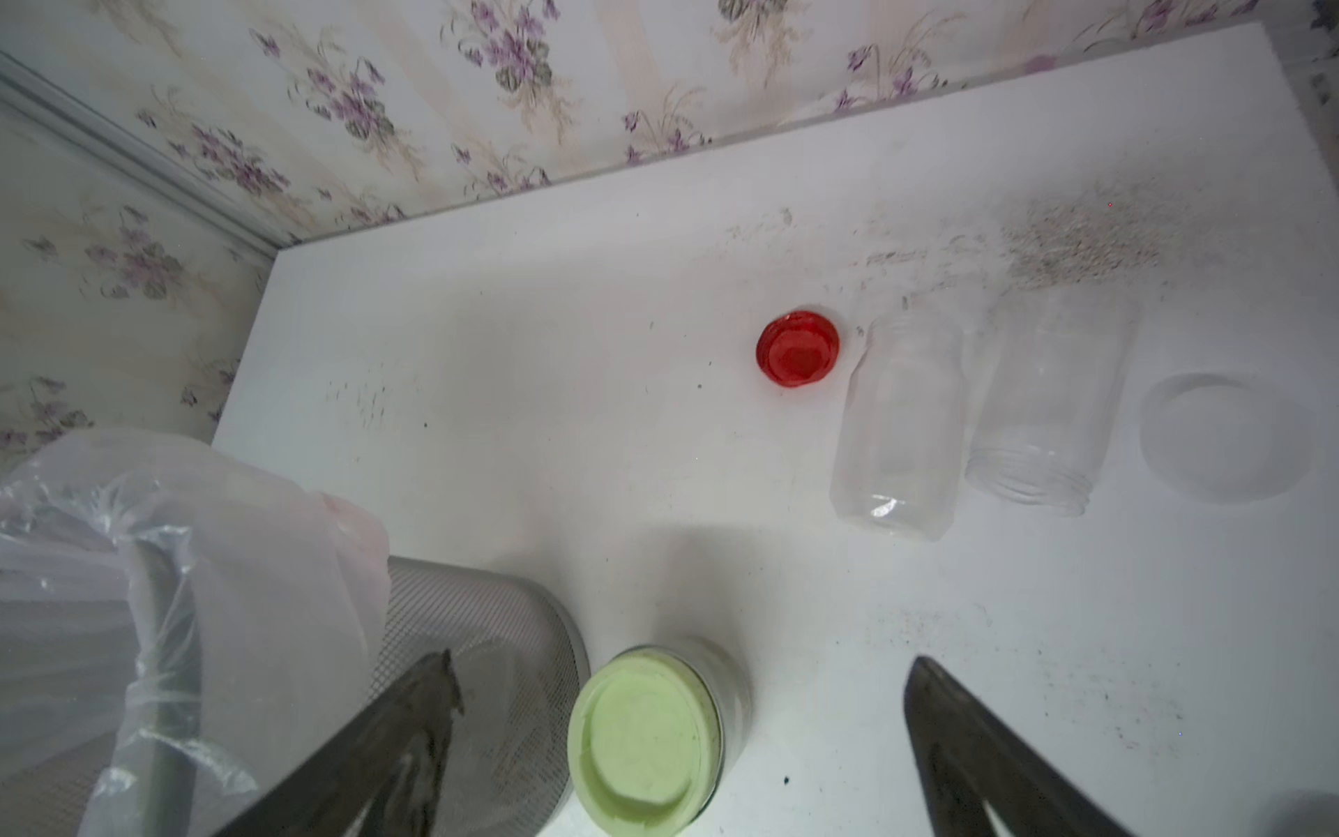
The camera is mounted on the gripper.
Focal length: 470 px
Prompt: To grasp the red lid near (797, 344), what opening width is needed? Give it in inches.
Response: 2.6

Prompt: How far away does the red lid near (797, 344) sit from the point where this was shot? Give it in inches.
Response: 15.3

Prompt: The pale green lid near (644, 730) from the red lid near (797, 344), distance? Give it in inches.
Response: 11.0

Prompt: What is the distance between the camera and the pale green lid near (644, 730)? Give it in inches.
Response: 9.6

